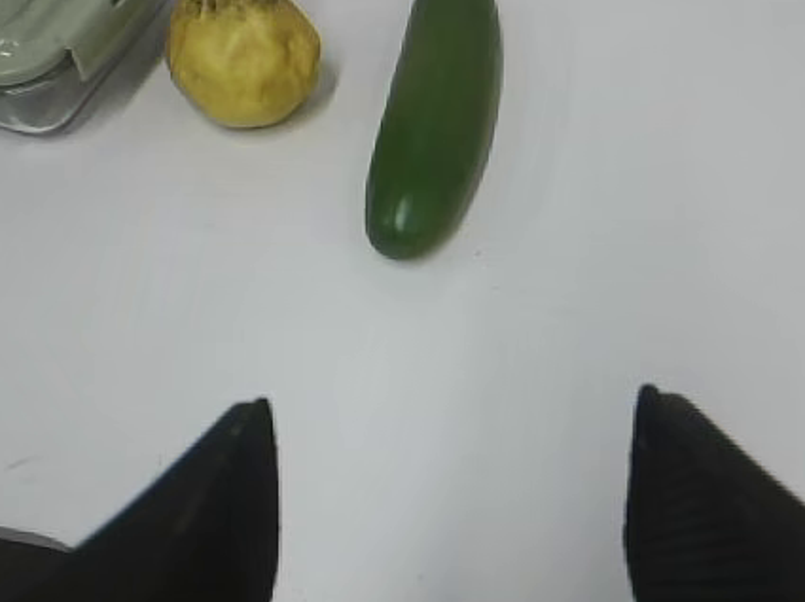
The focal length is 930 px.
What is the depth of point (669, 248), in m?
0.402
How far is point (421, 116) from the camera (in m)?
0.389
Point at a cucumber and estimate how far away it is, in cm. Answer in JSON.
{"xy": [440, 118], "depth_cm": 38.9}
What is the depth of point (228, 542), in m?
0.095
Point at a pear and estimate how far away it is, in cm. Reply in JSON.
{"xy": [241, 42], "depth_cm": 39.0}
